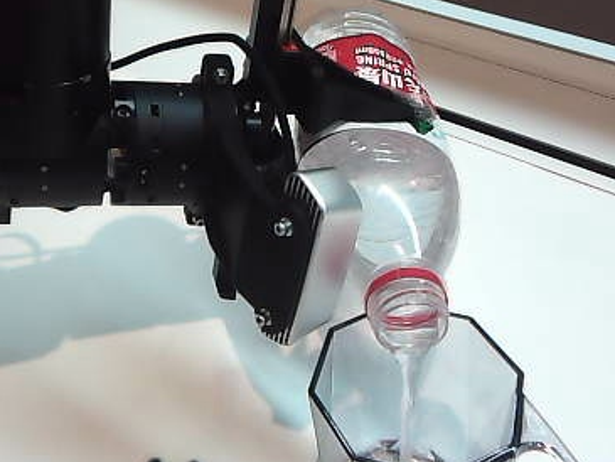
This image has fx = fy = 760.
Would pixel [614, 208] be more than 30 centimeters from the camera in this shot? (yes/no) Yes
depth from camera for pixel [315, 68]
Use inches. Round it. 13
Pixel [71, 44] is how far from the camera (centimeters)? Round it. 29
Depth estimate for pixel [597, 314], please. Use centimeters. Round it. 46
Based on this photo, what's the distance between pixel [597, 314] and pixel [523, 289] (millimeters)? 42
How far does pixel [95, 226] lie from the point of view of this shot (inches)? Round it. 20
